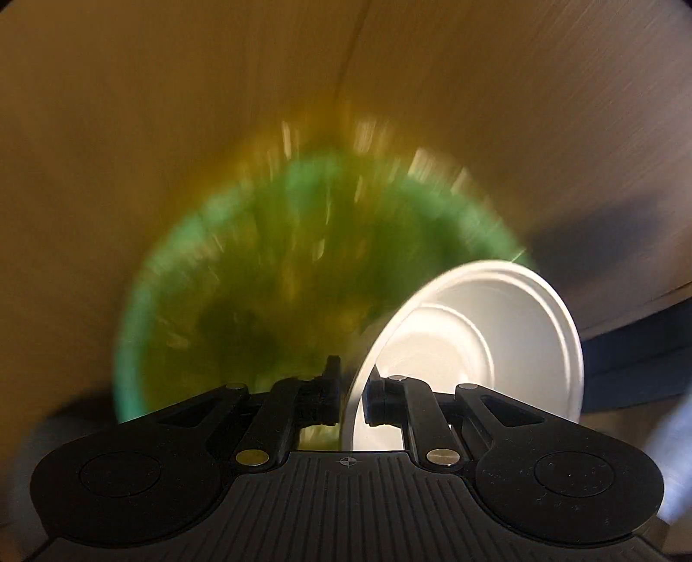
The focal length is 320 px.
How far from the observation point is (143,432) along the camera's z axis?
2.38 inches

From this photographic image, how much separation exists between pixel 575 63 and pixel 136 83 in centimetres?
21.1

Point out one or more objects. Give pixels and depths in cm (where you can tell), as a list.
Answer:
- green bin (277, 303)
- white disposable lid (476, 342): 17.1 cm

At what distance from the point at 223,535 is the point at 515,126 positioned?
0.721 ft

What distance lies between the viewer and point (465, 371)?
0.17m

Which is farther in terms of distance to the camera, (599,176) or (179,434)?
(599,176)

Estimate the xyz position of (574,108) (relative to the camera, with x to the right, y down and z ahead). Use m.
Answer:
(0.128, -0.102, 0.128)

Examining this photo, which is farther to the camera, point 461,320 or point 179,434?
point 461,320

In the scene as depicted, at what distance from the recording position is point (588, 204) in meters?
0.17

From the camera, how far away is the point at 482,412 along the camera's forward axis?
0.07 m

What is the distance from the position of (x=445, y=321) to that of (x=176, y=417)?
135 mm

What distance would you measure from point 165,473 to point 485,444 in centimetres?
7.1

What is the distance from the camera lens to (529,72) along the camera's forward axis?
125 mm

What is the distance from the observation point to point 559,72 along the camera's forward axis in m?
0.12

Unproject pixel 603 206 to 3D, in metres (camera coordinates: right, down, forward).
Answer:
(0.177, -0.056, 0.166)

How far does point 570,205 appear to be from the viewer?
7.15 inches

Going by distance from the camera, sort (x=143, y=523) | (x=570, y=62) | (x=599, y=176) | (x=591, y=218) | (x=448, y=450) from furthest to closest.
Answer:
(x=591, y=218) → (x=599, y=176) → (x=570, y=62) → (x=448, y=450) → (x=143, y=523)

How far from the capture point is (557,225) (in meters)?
0.20
